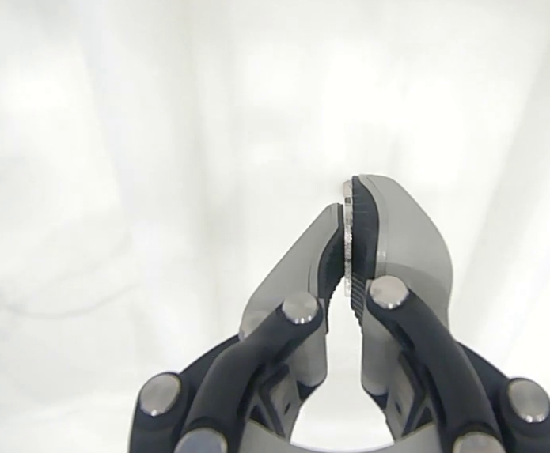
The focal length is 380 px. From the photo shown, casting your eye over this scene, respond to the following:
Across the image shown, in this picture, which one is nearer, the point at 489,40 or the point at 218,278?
the point at 489,40

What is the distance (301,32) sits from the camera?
0.154 meters

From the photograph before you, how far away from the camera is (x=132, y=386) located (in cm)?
26.2

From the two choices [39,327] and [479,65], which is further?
[39,327]

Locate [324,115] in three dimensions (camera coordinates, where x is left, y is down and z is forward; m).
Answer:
(-0.025, -0.052, 0.169)

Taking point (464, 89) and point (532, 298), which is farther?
point (532, 298)

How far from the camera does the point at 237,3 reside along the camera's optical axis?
15.2cm

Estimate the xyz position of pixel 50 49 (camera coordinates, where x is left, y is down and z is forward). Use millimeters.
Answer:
(95, -76, 166)

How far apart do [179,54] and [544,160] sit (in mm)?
191

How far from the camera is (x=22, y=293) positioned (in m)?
0.229

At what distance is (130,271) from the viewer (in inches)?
8.65

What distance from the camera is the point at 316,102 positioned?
0.167m

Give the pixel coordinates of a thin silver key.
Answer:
(348, 235)

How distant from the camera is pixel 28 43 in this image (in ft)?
0.543

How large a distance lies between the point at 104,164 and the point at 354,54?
129mm

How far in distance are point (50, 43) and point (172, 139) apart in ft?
0.207

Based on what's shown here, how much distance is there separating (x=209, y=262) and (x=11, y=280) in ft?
0.365

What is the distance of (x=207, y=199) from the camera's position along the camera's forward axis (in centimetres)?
19.5
